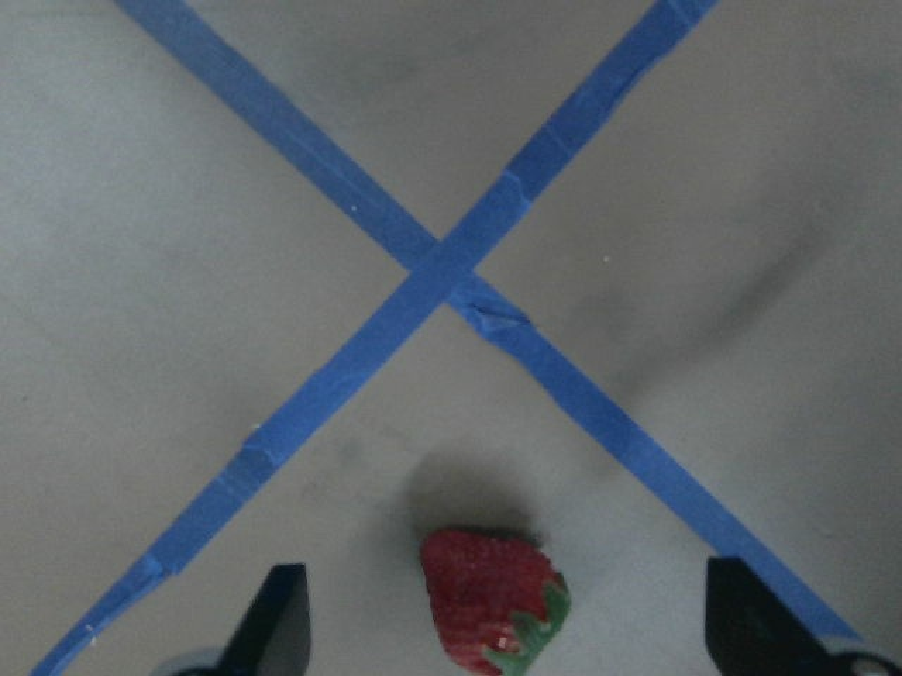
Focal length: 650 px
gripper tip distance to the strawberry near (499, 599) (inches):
0.7
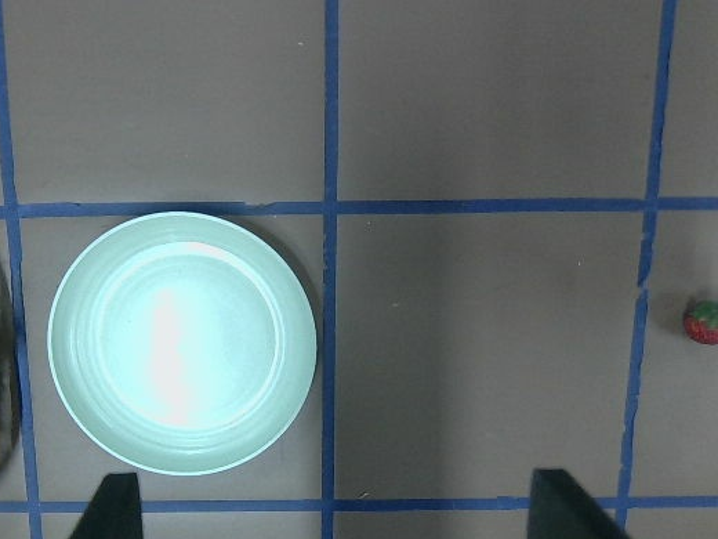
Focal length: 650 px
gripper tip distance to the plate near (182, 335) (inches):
13.8
